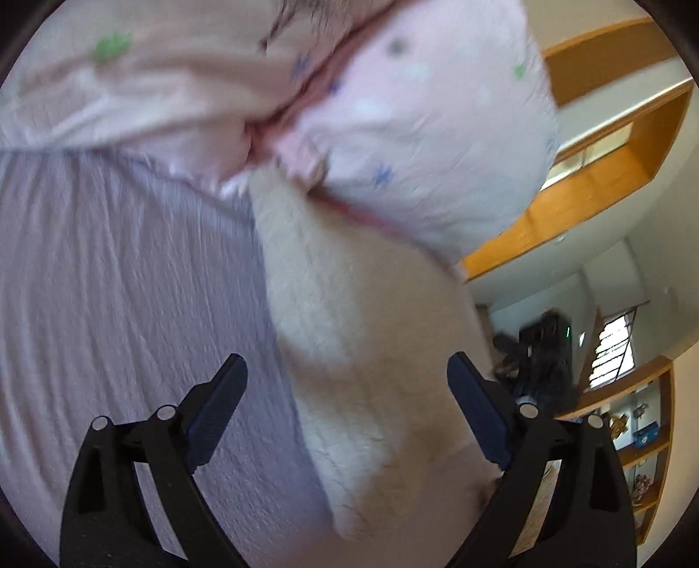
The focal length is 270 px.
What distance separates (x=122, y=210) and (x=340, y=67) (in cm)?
20.1

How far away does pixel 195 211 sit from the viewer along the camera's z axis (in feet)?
0.48

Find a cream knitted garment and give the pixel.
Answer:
(363, 350)

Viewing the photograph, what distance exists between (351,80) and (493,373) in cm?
39.3

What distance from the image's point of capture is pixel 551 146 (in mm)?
284

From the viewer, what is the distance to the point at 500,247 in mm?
1483

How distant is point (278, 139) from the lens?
0.19 metres

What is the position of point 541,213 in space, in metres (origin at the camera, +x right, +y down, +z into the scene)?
(1.175, -0.448, 1.282)

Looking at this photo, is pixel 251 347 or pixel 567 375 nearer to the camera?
pixel 251 347

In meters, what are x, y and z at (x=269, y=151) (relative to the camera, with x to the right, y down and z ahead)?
(-0.064, -0.110, 0.192)

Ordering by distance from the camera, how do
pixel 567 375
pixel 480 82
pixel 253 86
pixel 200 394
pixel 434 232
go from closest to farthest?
pixel 200 394 < pixel 253 86 < pixel 480 82 < pixel 567 375 < pixel 434 232

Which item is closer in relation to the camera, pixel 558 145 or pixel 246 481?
pixel 246 481

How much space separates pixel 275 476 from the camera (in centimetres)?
11.7

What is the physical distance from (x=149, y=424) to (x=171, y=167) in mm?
156

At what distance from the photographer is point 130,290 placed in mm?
101

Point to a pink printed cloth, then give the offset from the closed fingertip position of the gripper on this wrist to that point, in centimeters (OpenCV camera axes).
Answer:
(415, 131), offset (6.0, -17.3, 7.4)

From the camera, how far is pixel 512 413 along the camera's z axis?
67 mm

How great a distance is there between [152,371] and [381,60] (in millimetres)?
269

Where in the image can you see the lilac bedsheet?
[109, 284]

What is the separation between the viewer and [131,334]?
0.311 ft
